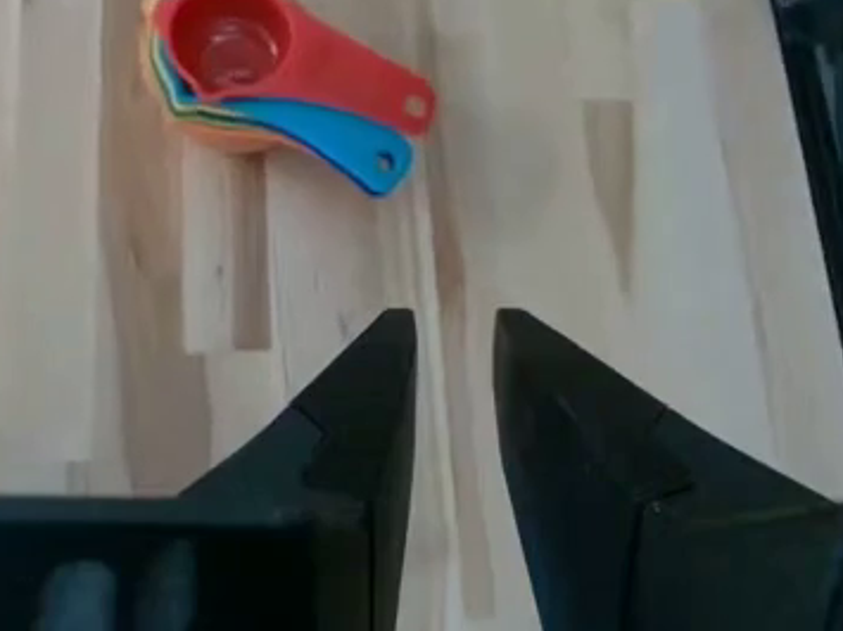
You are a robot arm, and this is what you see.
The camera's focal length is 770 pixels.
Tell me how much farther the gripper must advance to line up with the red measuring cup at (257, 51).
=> Around 29.0 centimeters.
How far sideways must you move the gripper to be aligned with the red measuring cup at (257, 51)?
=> Left 7.8 centimeters.
